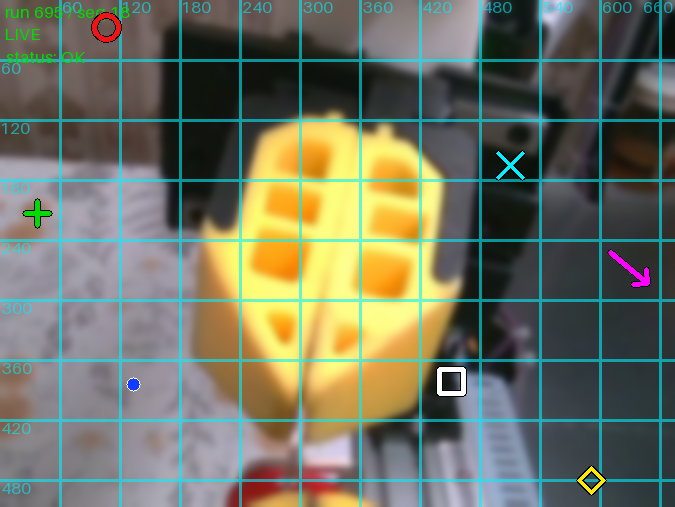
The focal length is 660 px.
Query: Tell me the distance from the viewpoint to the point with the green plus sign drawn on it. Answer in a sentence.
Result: By my estimate, the point with the green plus sign drawn on it is 0.643 m from the camera.
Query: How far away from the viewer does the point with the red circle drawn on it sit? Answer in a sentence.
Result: By my estimate, the point with the red circle drawn on it is 0.695 m from the camera.
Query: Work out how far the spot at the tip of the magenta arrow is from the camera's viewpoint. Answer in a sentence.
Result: The spot at the tip of the magenta arrow sits 0.670 m from the camera.
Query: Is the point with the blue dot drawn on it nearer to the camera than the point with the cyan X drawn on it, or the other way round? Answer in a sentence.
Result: Looking at the point with the cyan X drawn on it and the point with the blue dot drawn on it, what sits nearer the lens is the point with the cyan X drawn on it.
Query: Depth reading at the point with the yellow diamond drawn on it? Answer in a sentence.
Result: In camera coordinates, the point with the yellow diamond drawn on it has a depth of 0.482 m.
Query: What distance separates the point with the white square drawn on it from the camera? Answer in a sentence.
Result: From where the picture was taken, the point with the white square drawn on it is about 0.525 m away.
